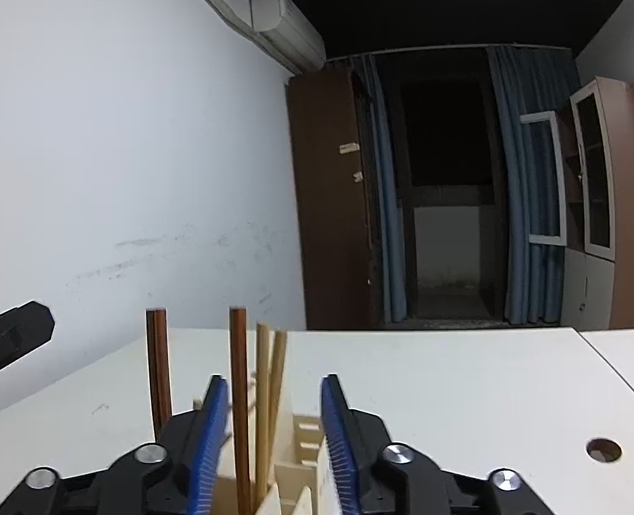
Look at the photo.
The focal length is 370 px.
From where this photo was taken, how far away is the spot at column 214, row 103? Around 1495 millimeters.
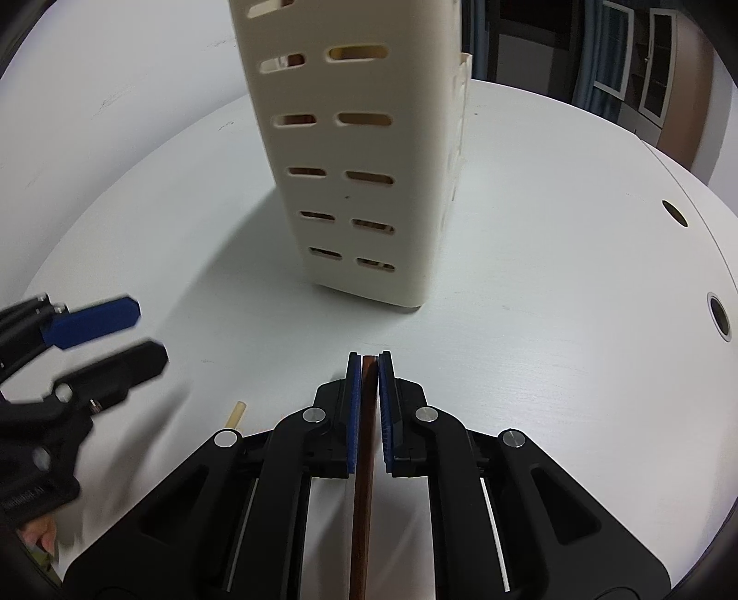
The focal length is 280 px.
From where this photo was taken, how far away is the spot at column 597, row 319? Around 147 millimeters.
